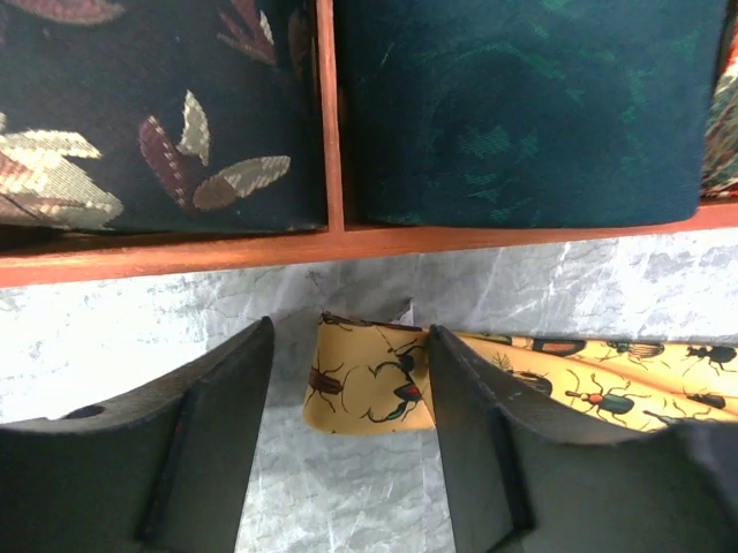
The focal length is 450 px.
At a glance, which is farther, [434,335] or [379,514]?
[379,514]

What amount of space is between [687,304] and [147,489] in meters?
0.20

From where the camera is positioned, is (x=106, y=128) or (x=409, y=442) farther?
(x=409, y=442)

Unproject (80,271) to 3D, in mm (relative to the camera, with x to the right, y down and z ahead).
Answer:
(-61, -2, 95)

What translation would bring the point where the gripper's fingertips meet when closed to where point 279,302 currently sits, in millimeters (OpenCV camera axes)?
(-24, -10, 3)

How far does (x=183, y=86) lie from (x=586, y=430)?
7.9cm

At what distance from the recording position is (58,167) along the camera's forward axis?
0.06 m

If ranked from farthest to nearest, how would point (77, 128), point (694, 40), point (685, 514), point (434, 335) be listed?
point (434, 335) → point (694, 40) → point (77, 128) → point (685, 514)

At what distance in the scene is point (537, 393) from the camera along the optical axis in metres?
0.09

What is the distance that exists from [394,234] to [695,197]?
61 millimetres

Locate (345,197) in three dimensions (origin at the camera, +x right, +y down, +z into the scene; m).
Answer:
(-0.006, -0.021, 0.113)

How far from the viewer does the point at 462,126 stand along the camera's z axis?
85 mm

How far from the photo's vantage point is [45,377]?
5.66 inches

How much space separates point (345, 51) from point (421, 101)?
0.083 ft

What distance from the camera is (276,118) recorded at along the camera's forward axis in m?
0.08

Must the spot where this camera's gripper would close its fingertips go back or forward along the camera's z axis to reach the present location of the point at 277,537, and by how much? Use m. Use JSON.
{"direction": "forward", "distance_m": 0.020}

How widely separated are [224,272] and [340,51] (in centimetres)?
7.9

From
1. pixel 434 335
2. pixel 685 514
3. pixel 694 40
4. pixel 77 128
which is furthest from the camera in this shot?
pixel 434 335

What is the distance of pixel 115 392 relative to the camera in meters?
0.15

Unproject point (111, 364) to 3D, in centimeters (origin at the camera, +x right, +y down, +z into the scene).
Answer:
(-8.4, 2.8, 14.7)

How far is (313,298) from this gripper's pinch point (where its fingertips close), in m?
0.02

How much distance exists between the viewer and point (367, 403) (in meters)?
0.14

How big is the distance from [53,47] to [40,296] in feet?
0.35

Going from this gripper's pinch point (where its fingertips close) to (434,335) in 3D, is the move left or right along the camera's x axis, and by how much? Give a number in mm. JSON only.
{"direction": "right", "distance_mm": 26}

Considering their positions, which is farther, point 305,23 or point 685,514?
point 305,23

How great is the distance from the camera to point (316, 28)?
93 millimetres

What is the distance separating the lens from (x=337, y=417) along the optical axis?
5.36 inches
